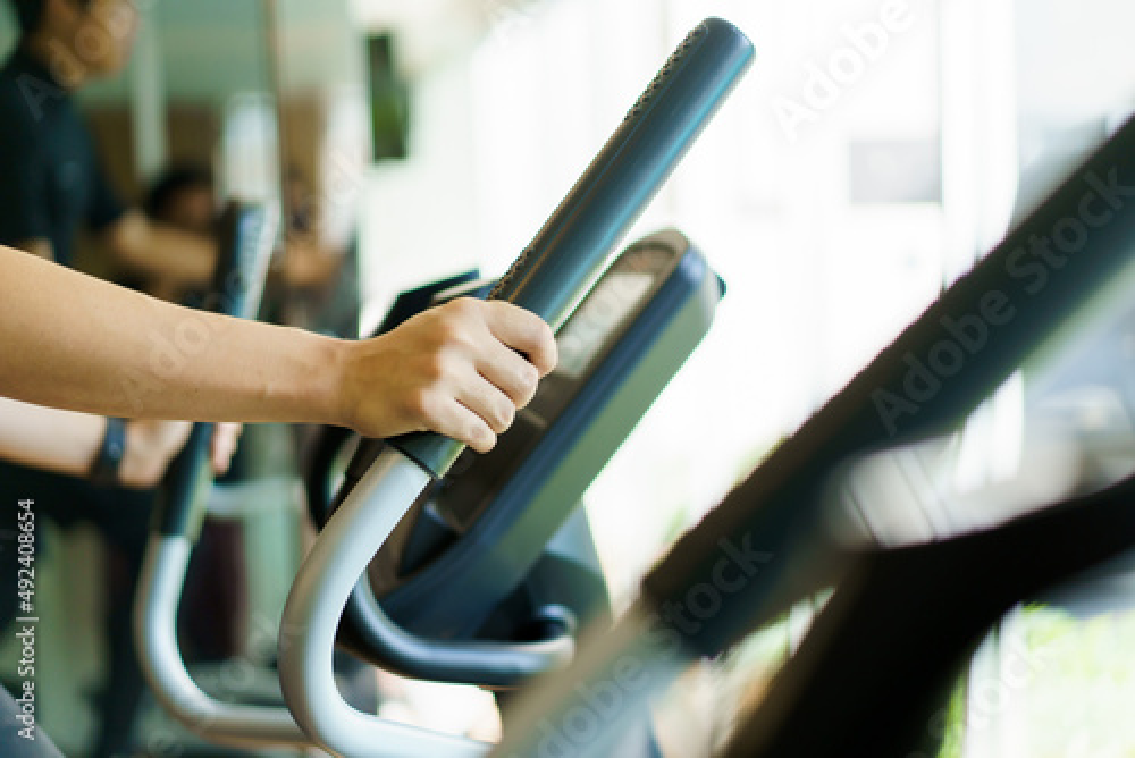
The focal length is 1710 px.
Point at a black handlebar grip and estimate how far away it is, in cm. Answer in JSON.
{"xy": [614, 191], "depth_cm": 86.1}
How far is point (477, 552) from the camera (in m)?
0.99
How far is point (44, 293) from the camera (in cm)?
82.1
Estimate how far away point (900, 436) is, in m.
0.73
